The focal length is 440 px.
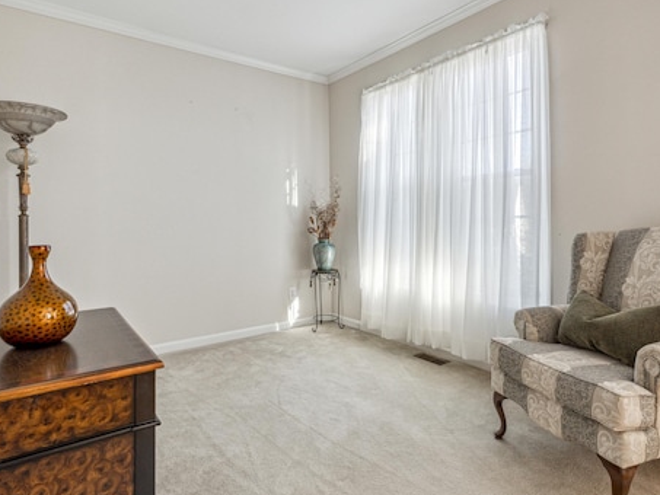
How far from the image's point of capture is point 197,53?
12.8 ft

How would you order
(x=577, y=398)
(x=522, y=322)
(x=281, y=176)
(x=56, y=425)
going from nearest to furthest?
1. (x=56, y=425)
2. (x=577, y=398)
3. (x=522, y=322)
4. (x=281, y=176)

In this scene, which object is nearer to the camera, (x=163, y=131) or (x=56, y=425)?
(x=56, y=425)

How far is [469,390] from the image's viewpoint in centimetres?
285

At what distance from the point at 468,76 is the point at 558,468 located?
2526 millimetres

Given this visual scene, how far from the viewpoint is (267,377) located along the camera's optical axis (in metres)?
3.19

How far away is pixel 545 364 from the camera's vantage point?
71.6 inches

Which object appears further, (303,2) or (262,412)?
(303,2)

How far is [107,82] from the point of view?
3509 mm

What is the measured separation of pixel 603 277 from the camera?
7.32ft

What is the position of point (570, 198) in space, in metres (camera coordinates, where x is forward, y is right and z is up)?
(2.62, 1.48, 0.30)

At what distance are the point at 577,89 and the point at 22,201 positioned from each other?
11.9 ft

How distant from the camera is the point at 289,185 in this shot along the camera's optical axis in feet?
14.8

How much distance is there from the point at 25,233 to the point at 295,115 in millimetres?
2570

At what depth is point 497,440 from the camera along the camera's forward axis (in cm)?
221

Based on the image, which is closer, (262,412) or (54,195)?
(262,412)

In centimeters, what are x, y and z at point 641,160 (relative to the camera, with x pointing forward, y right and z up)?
(229, 170, 47)

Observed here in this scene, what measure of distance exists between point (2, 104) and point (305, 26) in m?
2.16

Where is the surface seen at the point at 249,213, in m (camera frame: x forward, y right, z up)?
(4.27, -0.76, 0.34)

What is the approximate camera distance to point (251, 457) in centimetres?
215

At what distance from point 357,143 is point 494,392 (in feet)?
9.38

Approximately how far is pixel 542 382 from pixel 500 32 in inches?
91.6

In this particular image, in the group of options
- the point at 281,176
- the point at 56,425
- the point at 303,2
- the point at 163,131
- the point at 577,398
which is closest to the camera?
the point at 56,425
